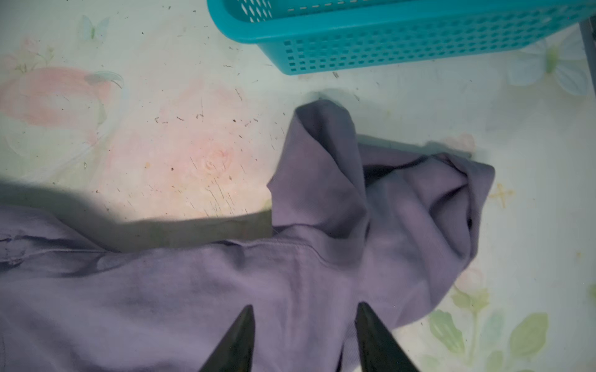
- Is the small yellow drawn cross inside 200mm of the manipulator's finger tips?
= No
